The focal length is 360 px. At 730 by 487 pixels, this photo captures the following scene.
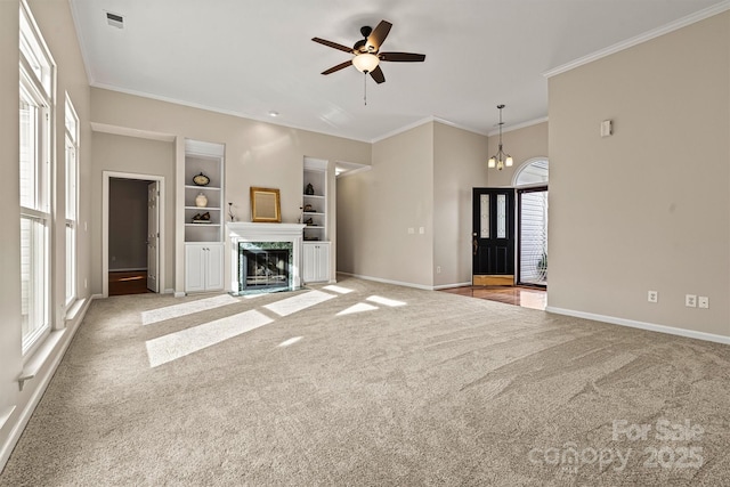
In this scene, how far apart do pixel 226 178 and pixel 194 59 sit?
7.08 feet

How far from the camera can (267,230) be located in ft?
21.4

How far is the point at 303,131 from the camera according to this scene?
7.21 m

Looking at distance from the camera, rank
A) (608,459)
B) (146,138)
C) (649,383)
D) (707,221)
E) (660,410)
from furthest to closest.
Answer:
(146,138)
(707,221)
(649,383)
(660,410)
(608,459)

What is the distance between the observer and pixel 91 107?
532cm

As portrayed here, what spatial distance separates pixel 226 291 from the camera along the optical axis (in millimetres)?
6344

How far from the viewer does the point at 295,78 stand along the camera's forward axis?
16.6ft

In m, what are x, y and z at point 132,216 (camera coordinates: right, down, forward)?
(-6.27, -0.74, 9.85)

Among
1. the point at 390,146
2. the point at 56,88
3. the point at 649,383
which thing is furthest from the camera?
the point at 390,146

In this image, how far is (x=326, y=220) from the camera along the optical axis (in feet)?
25.0

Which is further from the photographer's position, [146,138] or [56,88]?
[146,138]

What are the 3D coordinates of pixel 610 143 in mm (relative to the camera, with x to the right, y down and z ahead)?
(2829, -1155, 4195)

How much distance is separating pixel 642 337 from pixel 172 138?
695cm

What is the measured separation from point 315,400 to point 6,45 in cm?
236

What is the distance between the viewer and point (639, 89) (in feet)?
13.1

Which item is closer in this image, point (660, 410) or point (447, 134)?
point (660, 410)

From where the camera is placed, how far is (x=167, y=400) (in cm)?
215

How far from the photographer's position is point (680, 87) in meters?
3.70

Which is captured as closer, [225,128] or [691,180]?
[691,180]

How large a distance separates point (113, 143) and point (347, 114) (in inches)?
152

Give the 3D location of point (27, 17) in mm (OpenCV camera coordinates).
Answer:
(-1986, -1331, 2148)

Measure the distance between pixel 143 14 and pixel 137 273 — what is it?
7.30 meters

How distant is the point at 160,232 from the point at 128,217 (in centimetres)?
453
